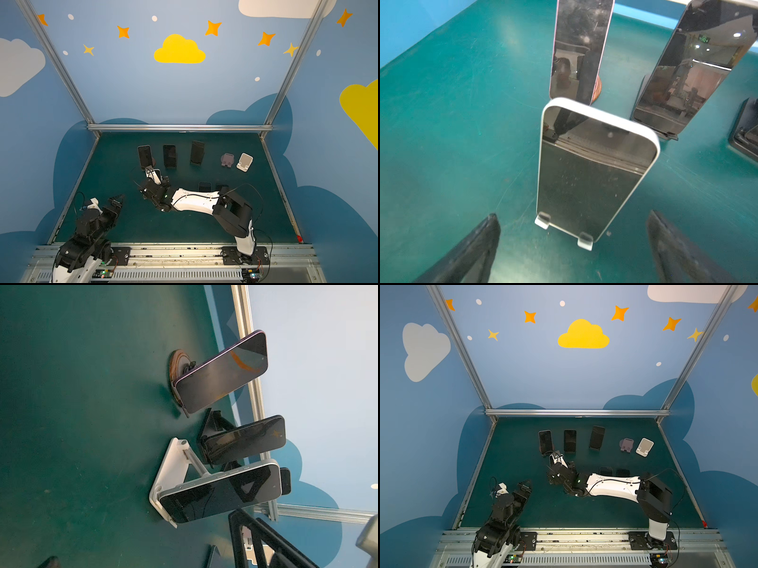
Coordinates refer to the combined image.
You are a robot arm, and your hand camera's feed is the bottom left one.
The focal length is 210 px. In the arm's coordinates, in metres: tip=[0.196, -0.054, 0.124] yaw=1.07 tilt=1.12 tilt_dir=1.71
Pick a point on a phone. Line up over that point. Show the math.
Phone: at (219, 493)
Spot straight below the gripper: (37, 519)
Offset right in the image ~ 0.168 m
Offset up in the image ~ 0.001 m
Image right, in the arm's axes = (cos(yaw), sin(yaw)) = (cos(1.07), sin(1.07)) = (0.480, 0.877)
Image up, in the arm's axes = (-sin(yaw), cos(yaw)) = (-0.877, 0.480)
Move = offset right * image right + offset up * image up = 0.168 * (0.480, 0.877) + 0.001 * (-0.877, 0.480) = (0.080, 0.148) m
New position = tip + move = (0.196, -0.054) + (0.080, 0.148) = (0.276, 0.094) m
Distance to move = sqrt(0.080**2 + 0.148**2) = 0.168 m
Already lined up (within 0.02 m)? 0.168 >= 0.02, so no
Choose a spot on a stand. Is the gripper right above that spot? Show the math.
Stand: at (168, 474)
Spot straight below the gripper: (37, 519)
Offset right in the image ~ 0.165 m
Offset up in the image ~ 0.021 m
Image right, in the arm's axes = (cos(yaw), sin(yaw)) = (cos(1.07), sin(1.07)) = (0.480, 0.877)
Image up, in the arm's axes = (-sin(yaw), cos(yaw)) = (-0.877, 0.480)
Move = offset right * image right + offset up * image up = 0.165 * (0.480, 0.877) + 0.021 * (-0.877, 0.480) = (0.061, 0.155) m
New position = tip + move = (0.196, -0.054) + (0.061, 0.155) = (0.257, 0.101) m
Distance to move = sqrt(0.061**2 + 0.155**2) = 0.167 m
Lined up (within 0.02 m)? 0.167 >= 0.02, so no
